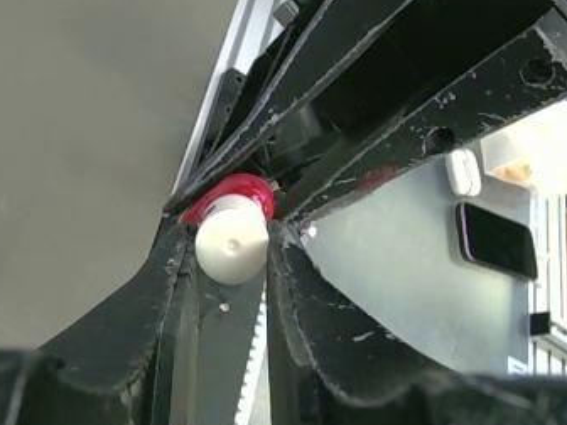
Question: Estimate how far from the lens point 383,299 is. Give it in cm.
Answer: I'd say 69.7 centimeters.

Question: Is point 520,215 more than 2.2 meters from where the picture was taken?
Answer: No.

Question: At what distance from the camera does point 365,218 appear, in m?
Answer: I'd estimate 0.713 meters.

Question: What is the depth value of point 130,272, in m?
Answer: Close to 0.525 meters.

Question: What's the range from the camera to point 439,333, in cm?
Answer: 74.0 centimeters from the camera.

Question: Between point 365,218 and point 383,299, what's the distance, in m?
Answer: approx 0.086 meters

